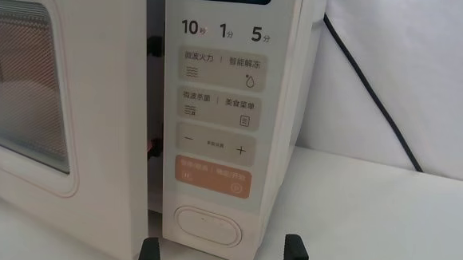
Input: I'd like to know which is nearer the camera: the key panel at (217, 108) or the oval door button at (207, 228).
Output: key panel
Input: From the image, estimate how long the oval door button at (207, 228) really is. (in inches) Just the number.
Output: 2.2
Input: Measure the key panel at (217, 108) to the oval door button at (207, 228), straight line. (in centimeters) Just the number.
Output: 10.2
